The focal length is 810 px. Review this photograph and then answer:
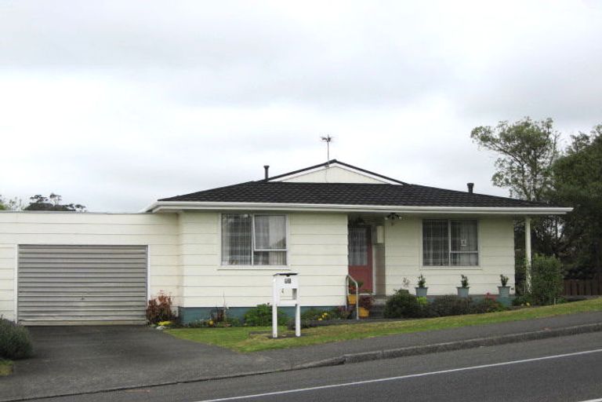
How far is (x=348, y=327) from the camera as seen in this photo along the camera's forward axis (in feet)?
55.7

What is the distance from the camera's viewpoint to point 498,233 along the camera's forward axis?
23094 mm

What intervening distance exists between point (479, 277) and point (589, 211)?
11.4 m

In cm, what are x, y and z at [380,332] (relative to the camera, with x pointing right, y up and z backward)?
(155, -256, -1579)

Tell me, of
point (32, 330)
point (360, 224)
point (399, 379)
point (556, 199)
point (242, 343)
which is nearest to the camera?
point (399, 379)

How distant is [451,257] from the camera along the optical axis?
22891mm

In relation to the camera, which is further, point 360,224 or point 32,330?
point 360,224

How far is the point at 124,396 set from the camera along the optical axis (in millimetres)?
10688

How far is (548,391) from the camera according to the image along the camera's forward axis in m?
9.33

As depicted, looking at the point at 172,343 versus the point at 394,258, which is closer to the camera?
the point at 172,343

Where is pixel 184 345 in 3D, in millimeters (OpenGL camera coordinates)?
(-2273, -2809, -15789)

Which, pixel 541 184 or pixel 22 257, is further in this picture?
pixel 541 184

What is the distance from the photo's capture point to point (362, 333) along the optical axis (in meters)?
15.7

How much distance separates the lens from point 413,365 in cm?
1201

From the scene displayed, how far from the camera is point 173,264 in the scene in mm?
21172

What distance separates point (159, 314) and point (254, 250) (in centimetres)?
291

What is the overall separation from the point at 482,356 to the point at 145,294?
10.9 metres

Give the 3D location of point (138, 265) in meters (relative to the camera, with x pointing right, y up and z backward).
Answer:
(-4.23, -1.68, -21.05)

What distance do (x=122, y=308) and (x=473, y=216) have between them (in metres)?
9.91

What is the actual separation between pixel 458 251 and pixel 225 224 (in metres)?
6.79

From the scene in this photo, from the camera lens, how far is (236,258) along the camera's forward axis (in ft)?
68.0

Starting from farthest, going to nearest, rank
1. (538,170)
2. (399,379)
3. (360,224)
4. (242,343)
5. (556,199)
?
(538,170) > (556,199) > (360,224) > (242,343) > (399,379)

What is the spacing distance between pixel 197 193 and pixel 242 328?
3.83m
